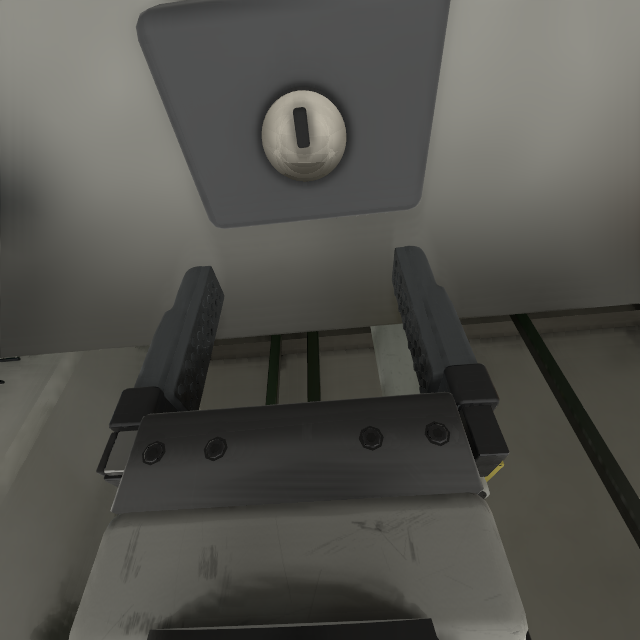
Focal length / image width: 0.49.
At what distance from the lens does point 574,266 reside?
407 millimetres

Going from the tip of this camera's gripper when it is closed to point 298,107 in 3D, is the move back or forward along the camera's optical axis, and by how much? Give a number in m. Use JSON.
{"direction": "forward", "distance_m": 0.062}

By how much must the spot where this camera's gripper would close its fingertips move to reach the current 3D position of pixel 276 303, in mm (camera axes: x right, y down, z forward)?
(-53, -4, 311)

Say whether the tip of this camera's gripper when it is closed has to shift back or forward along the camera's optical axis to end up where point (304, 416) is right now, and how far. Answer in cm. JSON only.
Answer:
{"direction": "back", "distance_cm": 6.0}

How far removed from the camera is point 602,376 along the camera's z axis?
5.145 feet

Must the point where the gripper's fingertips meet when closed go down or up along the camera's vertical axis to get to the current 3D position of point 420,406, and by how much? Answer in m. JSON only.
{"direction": "down", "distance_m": 0.037}

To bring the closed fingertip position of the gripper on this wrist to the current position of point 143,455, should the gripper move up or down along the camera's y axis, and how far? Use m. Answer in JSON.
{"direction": "down", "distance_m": 0.046}

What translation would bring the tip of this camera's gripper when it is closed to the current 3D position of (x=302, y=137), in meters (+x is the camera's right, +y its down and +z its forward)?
(-0.005, -0.093, 0.071)

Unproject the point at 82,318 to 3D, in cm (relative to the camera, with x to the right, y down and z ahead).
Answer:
(-32.8, -0.2, 45.0)

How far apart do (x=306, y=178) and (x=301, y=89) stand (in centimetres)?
5.3

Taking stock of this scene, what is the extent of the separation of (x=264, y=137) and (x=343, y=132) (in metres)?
0.05

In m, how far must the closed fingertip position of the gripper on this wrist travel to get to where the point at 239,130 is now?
0.15

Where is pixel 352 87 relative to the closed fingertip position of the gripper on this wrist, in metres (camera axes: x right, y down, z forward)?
(0.026, -0.126, 0.073)

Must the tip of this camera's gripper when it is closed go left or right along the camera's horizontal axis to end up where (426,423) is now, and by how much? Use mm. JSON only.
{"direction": "right", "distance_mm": 28}

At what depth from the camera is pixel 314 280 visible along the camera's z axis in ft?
1.35

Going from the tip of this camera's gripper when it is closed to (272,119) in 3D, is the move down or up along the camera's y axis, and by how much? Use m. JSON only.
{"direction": "up", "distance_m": 0.107}

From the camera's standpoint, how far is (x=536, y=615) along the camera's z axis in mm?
1055

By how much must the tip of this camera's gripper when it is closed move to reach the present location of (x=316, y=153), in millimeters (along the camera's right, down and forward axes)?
(4, -91, 86)

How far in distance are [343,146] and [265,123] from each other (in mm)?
53

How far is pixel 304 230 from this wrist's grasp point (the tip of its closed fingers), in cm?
24.1
